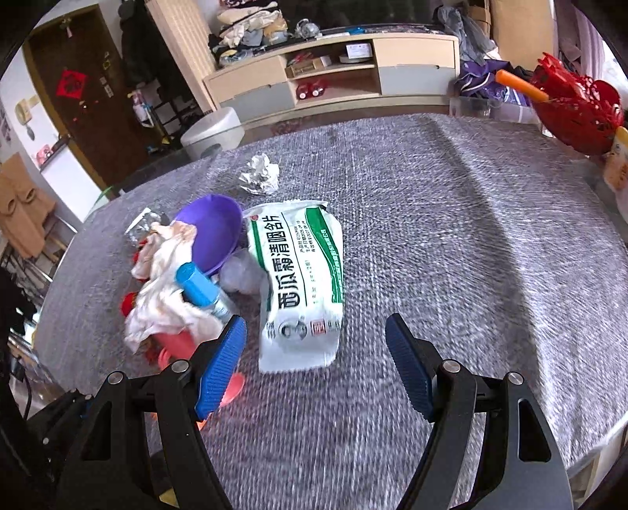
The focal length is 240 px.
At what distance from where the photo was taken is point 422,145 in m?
0.228

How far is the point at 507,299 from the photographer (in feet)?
0.383

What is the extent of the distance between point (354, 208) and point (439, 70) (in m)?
1.389

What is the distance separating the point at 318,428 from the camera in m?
0.109

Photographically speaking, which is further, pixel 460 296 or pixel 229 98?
pixel 229 98

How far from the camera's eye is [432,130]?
0.239m

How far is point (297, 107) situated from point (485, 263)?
1433 millimetres

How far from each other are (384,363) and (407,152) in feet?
0.690

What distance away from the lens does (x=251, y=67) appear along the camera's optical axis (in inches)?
40.61

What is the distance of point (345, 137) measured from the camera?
26.6cm

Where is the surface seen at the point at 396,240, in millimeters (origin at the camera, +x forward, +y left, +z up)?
(167, -60, 13)

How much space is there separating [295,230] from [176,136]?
2236 millimetres

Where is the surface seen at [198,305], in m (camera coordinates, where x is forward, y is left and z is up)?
(0.131, 0.068, -0.028)

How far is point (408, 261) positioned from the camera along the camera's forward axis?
155 mm

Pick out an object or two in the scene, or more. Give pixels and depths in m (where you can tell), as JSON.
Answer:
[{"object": "purple bowl", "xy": [212, 232], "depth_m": 0.187}, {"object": "white-green medicine packet", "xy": [300, 283], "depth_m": 0.131}, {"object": "crumpled paper ball", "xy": [260, 174], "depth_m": 0.217}, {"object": "white bin", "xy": [214, 133]}, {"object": "low cabinet", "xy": [334, 70], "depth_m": 1.064}, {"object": "blue tube", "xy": [200, 288], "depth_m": 0.127}]

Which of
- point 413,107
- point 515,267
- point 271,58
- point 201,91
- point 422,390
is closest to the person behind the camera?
point 422,390

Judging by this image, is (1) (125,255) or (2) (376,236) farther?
(1) (125,255)

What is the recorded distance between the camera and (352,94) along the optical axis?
3.837 ft
